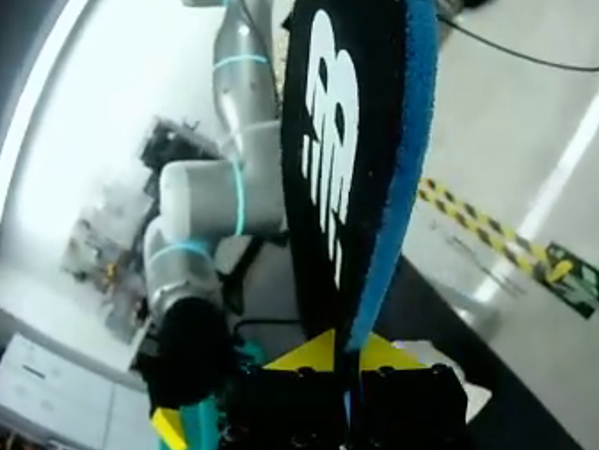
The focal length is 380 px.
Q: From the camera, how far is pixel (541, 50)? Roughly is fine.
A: 145 centimeters
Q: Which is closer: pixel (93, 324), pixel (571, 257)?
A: pixel (571, 257)
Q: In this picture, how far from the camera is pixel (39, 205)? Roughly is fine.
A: 304 centimeters
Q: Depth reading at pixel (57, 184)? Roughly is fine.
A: 298 centimeters
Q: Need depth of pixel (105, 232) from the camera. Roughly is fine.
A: 306 centimeters
